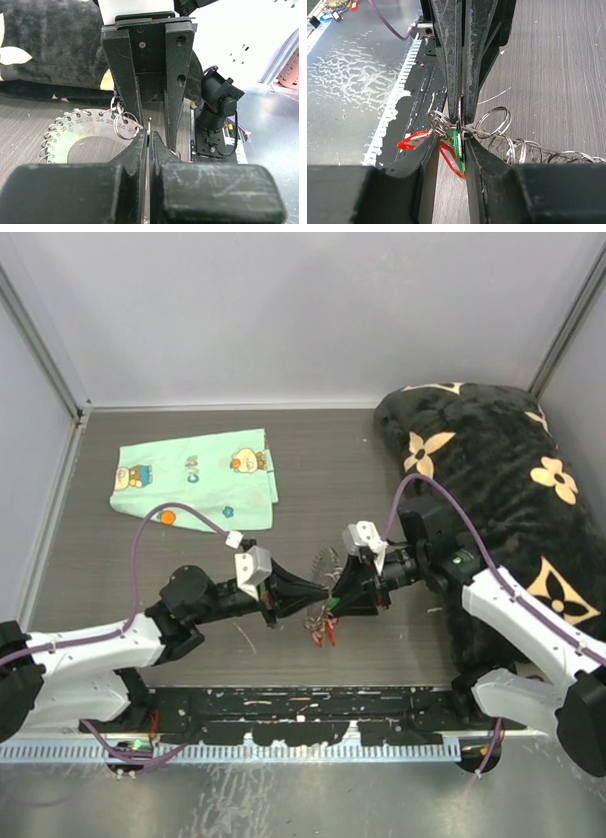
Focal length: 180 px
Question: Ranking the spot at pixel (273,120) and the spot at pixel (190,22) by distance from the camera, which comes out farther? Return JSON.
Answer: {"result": "spot at pixel (273,120)"}

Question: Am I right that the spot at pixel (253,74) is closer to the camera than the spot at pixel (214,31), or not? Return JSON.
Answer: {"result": true}

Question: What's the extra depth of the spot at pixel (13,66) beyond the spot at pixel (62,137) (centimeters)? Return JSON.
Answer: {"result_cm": 21.2}

